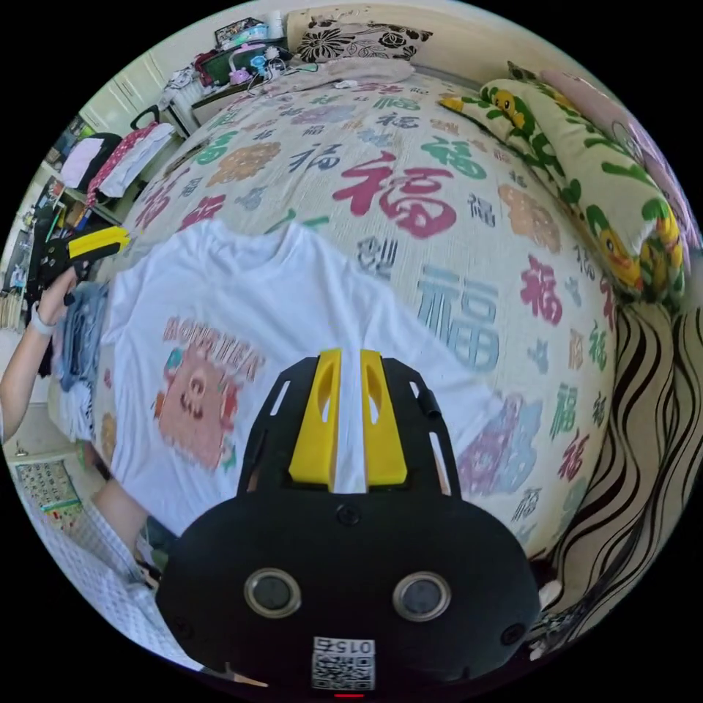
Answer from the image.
From the viewpoint of this photo, the point at <395, 241> is 234 millimetres away.
The distance from the camera to the point at <260, 385> is 227 millimetres.
The camera is separated from the point at <471, 338> by 225 millimetres.
The camera is separated from the point at <236, 198> by 255 millimetres.
Judging by eye, the point at <507, 337> is 225 millimetres from the camera.
